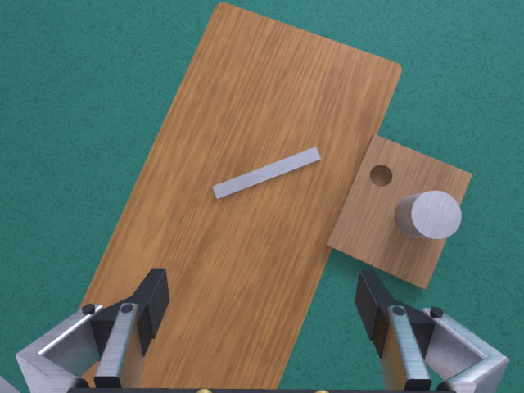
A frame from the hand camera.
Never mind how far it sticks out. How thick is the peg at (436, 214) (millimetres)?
42mm.

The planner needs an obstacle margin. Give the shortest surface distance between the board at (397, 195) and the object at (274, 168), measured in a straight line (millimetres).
39mm.

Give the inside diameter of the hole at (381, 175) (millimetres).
22mm.

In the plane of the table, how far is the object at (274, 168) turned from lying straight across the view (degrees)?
21°.

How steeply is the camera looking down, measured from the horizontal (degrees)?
83°.

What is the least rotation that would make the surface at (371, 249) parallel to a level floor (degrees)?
0°.

